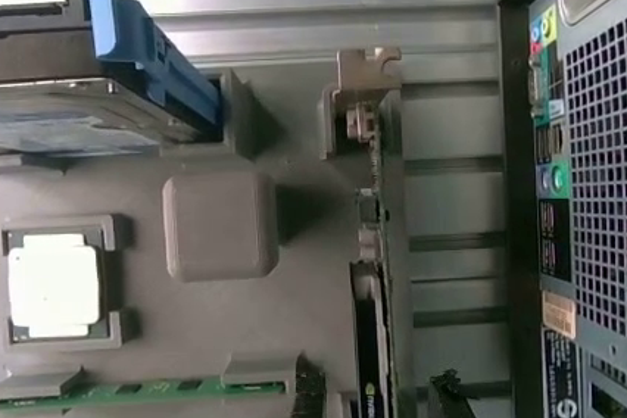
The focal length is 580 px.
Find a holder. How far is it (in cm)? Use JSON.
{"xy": [218, 222], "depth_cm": 15.4}
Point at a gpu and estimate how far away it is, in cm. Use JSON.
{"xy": [373, 361], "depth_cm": 22.1}
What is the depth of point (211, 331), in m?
0.294
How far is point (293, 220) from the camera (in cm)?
29.5
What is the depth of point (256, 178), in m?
0.155
